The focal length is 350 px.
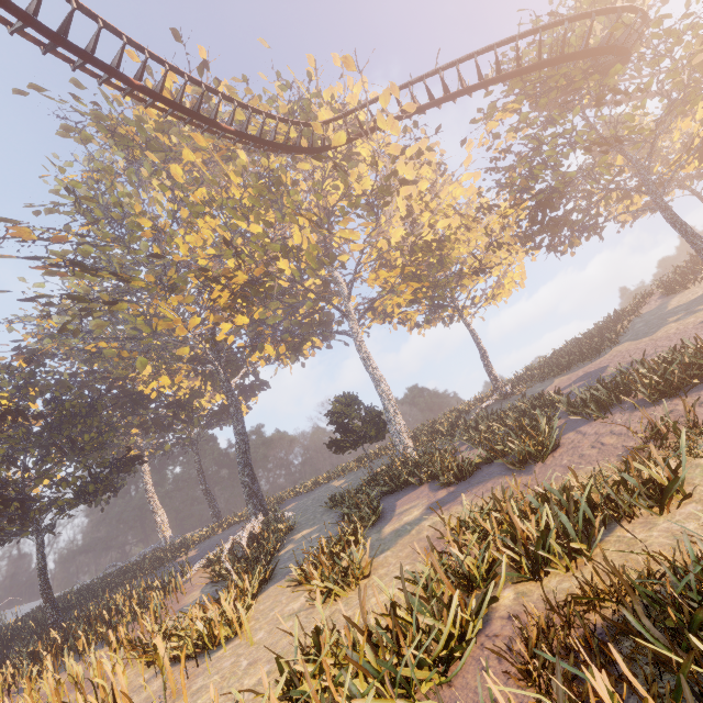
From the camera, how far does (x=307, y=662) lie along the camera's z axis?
5602 millimetres

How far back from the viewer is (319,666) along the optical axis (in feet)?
17.7

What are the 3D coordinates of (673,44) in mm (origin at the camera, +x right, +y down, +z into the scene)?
(13493, -12849, 14711)

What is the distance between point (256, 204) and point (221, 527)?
3189 centimetres

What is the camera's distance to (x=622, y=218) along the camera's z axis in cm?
3180

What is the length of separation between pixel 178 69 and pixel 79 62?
3743 mm

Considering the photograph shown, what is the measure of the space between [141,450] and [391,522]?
140ft

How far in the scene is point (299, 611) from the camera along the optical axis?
943 centimetres

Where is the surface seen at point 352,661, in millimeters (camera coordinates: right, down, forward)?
(6, 3666, 4152)

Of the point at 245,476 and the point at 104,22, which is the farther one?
the point at 245,476

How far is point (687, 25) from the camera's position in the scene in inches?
584

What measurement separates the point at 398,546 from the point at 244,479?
68.5 ft

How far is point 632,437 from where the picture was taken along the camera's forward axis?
978 cm

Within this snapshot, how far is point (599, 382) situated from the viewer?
14844 mm

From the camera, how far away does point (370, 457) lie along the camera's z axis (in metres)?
33.8

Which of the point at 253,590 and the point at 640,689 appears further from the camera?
the point at 253,590

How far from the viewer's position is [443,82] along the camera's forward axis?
18.7m

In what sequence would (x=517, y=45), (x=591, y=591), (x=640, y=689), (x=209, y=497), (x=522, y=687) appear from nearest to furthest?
(x=640, y=689) → (x=522, y=687) → (x=591, y=591) → (x=517, y=45) → (x=209, y=497)

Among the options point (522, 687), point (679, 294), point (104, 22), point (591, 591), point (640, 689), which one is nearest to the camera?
point (640, 689)

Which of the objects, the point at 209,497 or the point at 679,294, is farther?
the point at 209,497

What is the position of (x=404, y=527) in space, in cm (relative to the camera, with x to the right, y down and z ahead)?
(181, 599, 1194)

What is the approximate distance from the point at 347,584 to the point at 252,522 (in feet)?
68.0

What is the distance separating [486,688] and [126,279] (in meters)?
25.4
